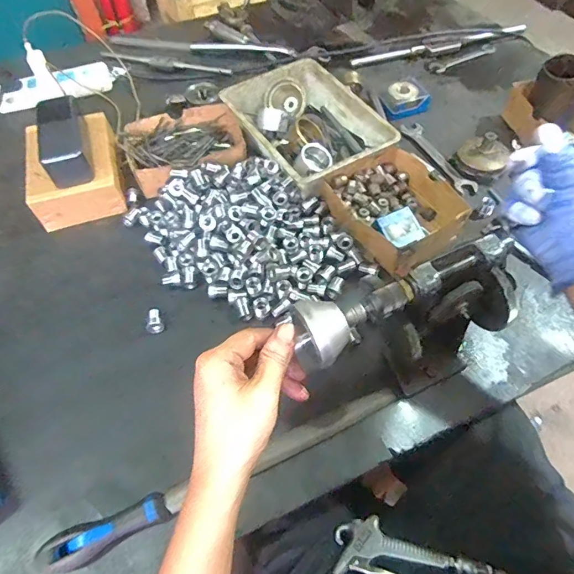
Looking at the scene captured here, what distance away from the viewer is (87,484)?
1.399 ft

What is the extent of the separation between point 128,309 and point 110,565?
272 mm

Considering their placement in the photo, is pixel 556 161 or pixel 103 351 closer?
pixel 556 161

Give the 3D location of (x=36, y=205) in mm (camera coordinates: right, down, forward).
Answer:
(-342, -112, 586)

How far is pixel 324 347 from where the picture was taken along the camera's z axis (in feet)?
0.997

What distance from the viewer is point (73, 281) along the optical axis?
0.570 m

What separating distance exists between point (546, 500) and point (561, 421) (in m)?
0.706

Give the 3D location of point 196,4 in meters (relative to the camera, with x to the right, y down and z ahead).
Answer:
(-0.416, -1.300, 1.973)

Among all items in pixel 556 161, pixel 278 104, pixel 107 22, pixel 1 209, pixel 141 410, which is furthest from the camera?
pixel 107 22

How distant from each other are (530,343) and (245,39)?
763 mm

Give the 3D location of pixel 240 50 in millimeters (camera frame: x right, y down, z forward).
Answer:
(-92, -471, 851)

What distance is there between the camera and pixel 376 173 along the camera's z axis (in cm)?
62.3

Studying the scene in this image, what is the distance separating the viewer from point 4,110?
2.533ft

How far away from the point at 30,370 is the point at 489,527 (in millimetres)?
546

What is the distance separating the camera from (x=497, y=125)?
73.3cm

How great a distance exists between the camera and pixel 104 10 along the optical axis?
6.563ft

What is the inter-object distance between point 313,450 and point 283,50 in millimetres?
742

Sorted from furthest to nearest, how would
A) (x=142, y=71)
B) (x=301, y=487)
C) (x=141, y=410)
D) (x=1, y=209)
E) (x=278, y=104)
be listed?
(x=142, y=71) → (x=278, y=104) → (x=1, y=209) → (x=141, y=410) → (x=301, y=487)

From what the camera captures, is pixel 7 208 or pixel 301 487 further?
pixel 7 208

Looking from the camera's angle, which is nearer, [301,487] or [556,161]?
[556,161]

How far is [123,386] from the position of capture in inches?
19.12

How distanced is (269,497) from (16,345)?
359mm

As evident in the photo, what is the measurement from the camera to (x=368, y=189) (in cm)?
60.8
